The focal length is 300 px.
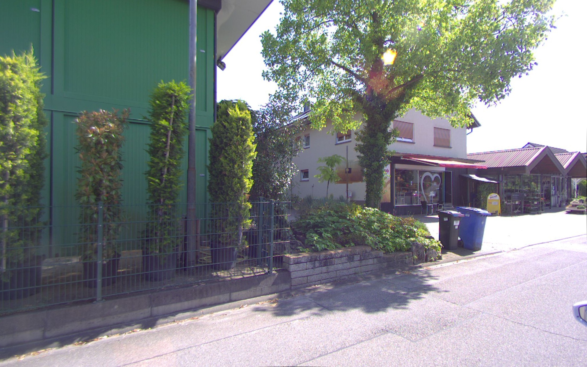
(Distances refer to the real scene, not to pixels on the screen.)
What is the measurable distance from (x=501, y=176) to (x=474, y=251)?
712 inches

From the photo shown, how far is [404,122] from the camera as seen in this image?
19298 mm

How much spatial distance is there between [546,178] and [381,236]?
27.6 meters

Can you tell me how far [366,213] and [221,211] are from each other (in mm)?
4477

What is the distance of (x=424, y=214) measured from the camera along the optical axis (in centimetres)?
1777

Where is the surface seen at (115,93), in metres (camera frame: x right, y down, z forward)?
(-3.66, -1.80, 6.12)

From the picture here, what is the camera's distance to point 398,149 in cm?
1763

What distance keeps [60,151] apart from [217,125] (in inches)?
132

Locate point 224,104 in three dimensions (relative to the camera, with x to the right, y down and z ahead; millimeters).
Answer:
(-1084, -1192, 4604)

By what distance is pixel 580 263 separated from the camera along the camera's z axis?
627cm

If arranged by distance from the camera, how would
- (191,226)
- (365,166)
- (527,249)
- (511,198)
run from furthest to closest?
(511,198) > (365,166) > (527,249) > (191,226)

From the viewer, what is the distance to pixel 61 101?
5.58 metres

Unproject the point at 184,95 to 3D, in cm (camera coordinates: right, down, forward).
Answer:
(-153, -120, 415)

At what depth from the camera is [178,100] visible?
13.0 feet

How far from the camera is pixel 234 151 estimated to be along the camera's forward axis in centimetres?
431

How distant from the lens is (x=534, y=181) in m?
24.9

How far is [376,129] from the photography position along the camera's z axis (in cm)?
1076

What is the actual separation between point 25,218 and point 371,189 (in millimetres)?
9383

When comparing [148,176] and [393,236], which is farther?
[393,236]

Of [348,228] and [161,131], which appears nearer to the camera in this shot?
[161,131]

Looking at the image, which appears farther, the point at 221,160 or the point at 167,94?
the point at 221,160

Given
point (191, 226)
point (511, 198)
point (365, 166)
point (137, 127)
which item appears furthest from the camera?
point (511, 198)

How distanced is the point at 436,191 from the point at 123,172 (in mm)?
21331
